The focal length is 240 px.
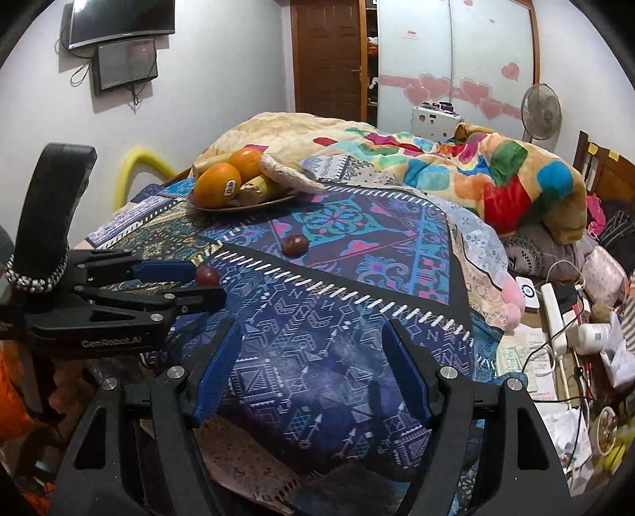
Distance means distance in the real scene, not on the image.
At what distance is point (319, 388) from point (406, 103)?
2.161 meters

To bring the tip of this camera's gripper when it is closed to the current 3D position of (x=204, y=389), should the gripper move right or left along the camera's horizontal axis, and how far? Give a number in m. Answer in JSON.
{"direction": "left", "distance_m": 0.036}

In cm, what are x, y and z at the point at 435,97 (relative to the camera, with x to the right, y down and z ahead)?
(101.2, -134.1, 144.8)

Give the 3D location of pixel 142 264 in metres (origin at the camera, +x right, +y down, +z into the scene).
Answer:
(-0.135, 0.000, 0.164)

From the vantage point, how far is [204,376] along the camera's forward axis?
0.071 m

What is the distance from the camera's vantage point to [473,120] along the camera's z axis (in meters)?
1.406

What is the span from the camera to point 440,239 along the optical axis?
24.3cm

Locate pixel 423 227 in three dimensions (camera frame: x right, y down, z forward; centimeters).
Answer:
(13.1, -4.1, 26.1)

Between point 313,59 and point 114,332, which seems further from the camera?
point 313,59

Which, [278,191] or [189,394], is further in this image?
[278,191]

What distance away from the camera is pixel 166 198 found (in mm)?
389

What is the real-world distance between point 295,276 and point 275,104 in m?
2.722

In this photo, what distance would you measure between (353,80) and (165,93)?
1.895 meters

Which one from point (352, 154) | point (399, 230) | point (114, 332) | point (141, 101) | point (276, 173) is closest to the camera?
point (114, 332)

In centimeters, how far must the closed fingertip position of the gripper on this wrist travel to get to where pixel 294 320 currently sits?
4.2

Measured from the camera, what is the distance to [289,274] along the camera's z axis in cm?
20.9

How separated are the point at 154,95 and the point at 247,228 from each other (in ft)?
4.850

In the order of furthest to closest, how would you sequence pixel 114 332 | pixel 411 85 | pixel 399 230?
pixel 411 85, pixel 399 230, pixel 114 332

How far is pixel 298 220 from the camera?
0.284 meters

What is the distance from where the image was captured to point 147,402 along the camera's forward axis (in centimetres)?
5.7

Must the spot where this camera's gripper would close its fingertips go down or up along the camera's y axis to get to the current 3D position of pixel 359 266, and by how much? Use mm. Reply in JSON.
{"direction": "up", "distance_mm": 34}

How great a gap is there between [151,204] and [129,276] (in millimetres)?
289

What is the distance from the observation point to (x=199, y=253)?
0.788ft

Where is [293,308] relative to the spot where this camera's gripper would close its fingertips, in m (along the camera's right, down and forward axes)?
(-0.013, -0.003, 0.049)

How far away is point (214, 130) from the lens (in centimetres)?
159.5

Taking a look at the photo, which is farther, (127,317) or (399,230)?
(399,230)

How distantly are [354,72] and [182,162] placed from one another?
1.966 metres
